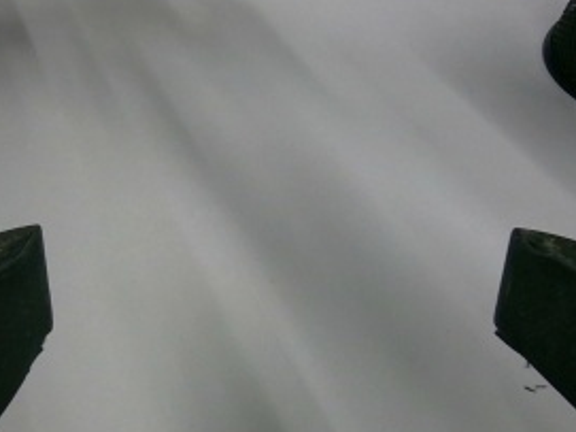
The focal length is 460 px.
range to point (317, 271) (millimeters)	183
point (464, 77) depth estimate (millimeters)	239
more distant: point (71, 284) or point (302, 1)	point (302, 1)
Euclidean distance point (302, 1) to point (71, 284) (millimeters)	204
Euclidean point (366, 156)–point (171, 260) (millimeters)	98
